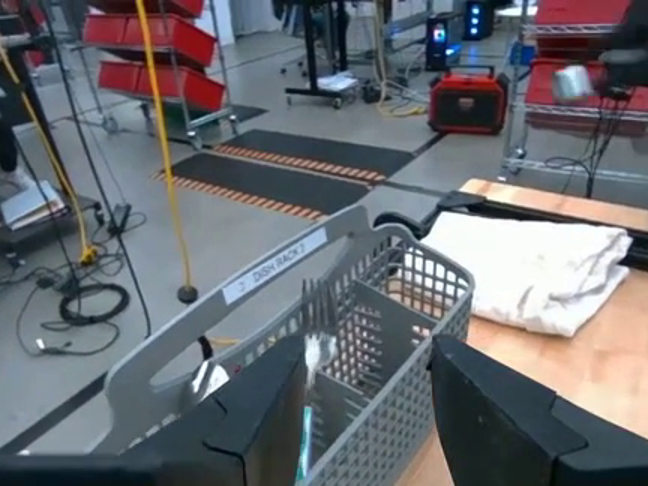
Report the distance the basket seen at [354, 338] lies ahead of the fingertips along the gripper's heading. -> 300 mm in the pointing direction.
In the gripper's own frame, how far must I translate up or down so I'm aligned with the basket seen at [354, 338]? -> Move 150 mm down.
